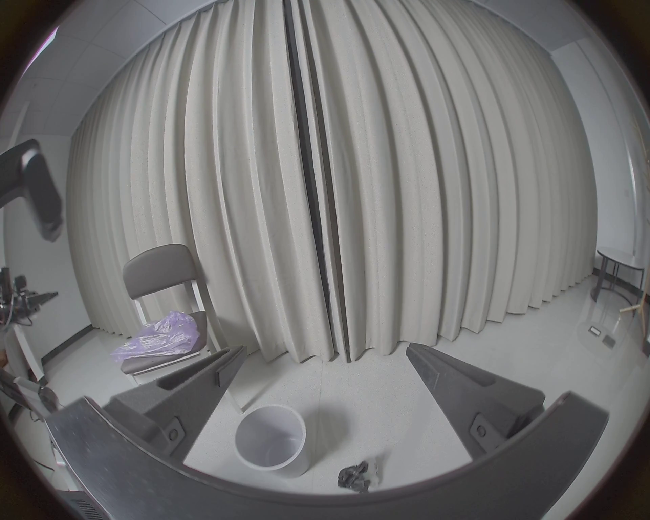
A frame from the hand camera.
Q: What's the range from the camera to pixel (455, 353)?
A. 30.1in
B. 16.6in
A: A
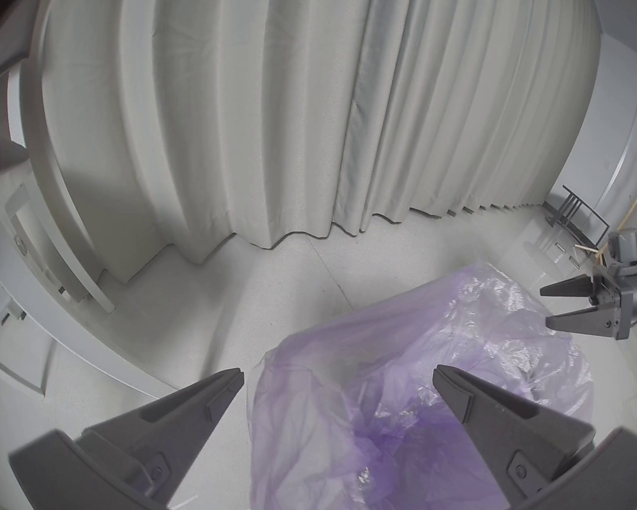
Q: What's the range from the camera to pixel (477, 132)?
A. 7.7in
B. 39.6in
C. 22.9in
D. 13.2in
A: C
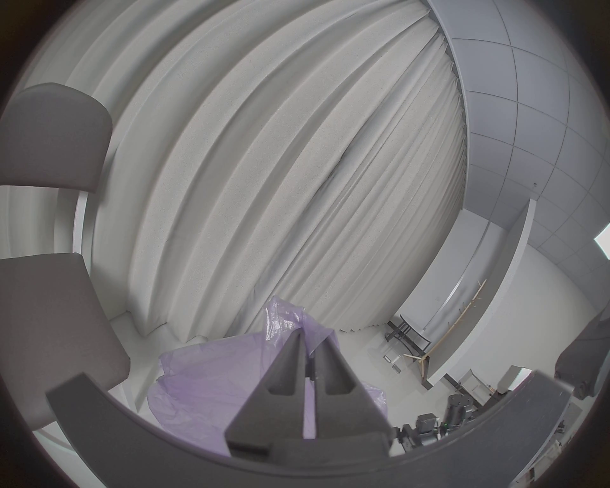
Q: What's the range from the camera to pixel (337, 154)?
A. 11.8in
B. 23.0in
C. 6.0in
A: B
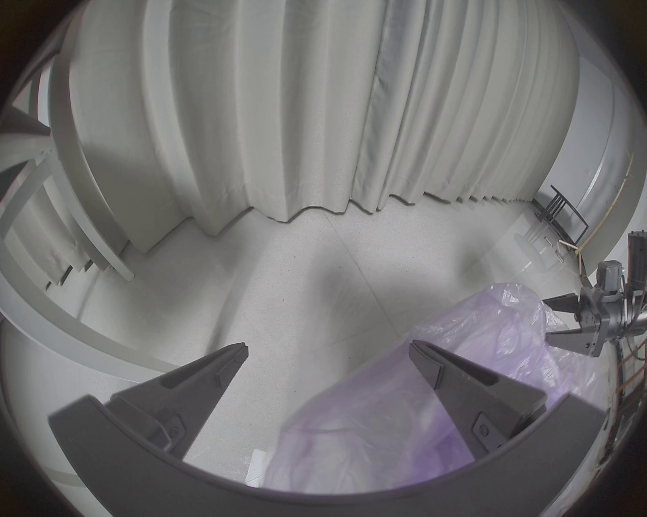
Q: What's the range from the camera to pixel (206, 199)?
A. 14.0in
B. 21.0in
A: A
